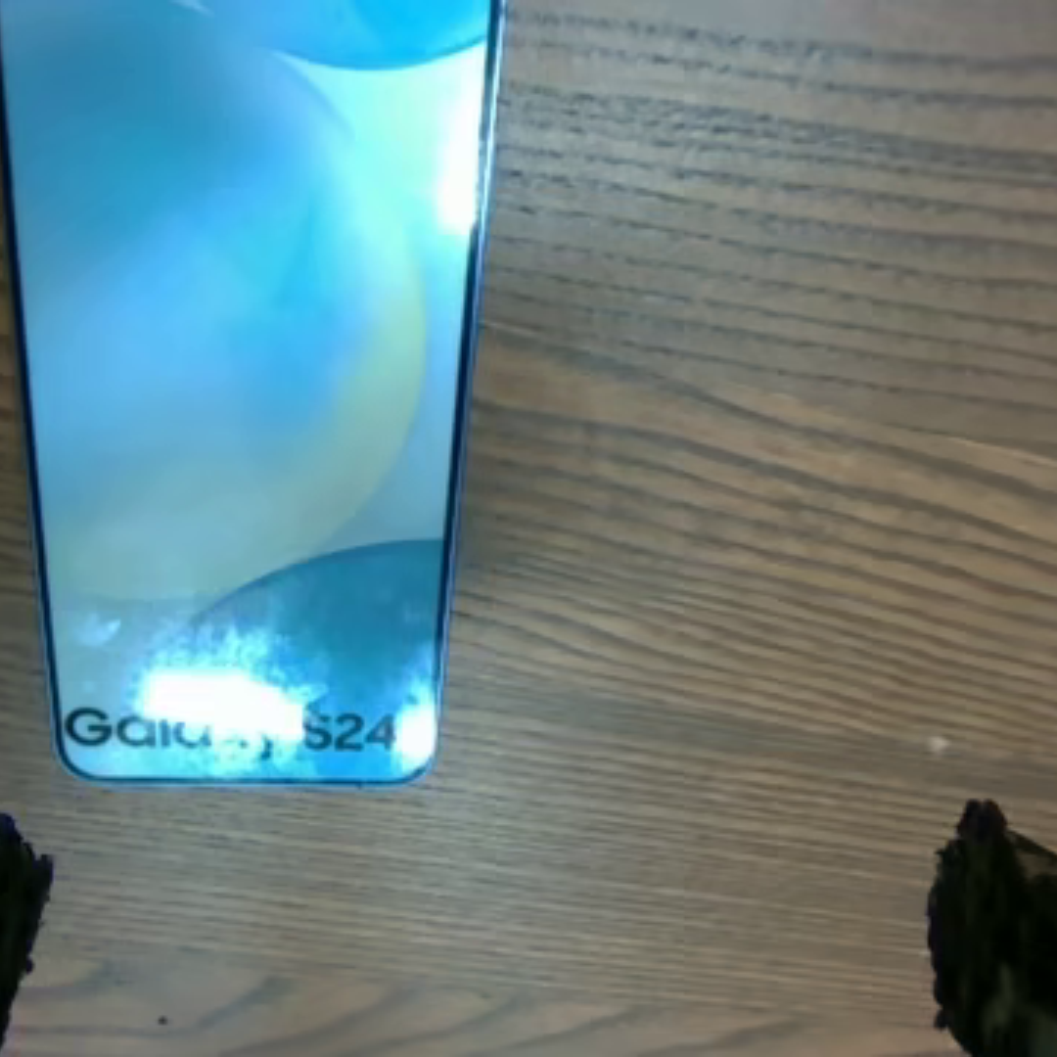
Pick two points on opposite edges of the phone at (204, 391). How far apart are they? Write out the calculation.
Actual span ≈ 7.3 cm
Edges: (24, 391), (465, 391)
Span in pixels = 465 − 24 = 441 px
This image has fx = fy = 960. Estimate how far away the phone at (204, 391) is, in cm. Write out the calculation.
Distance from the camera = focal length × actual span ÷ span in pixels = 960 × 7.3 ÷ 441 = 15.9 cm
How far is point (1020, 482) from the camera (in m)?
0.20
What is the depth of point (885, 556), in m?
0.20
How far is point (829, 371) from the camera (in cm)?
18.5
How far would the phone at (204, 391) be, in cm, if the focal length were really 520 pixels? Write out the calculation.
Distance from the camera = focal length × actual span ÷ span in pixels = 520 × 7.3 ÷ 441 = 8.6 cm
